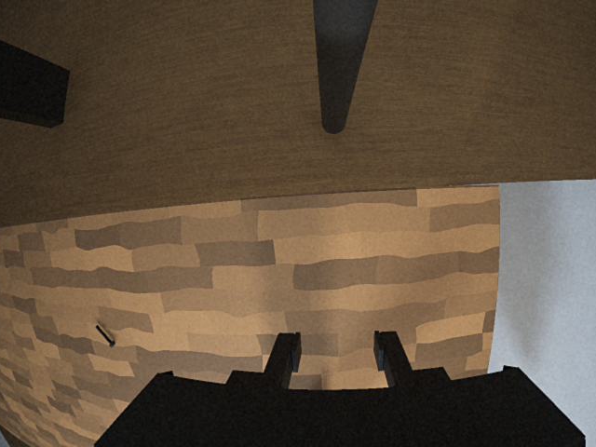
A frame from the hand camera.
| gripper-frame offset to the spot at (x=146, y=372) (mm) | left 237; down 141; forward 132 |
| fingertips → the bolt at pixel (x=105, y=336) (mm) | 329 |
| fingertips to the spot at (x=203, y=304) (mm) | 197 |
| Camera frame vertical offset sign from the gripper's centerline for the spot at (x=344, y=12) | up |
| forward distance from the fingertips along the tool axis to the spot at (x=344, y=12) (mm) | 202 |
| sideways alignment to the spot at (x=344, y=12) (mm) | right 9 |
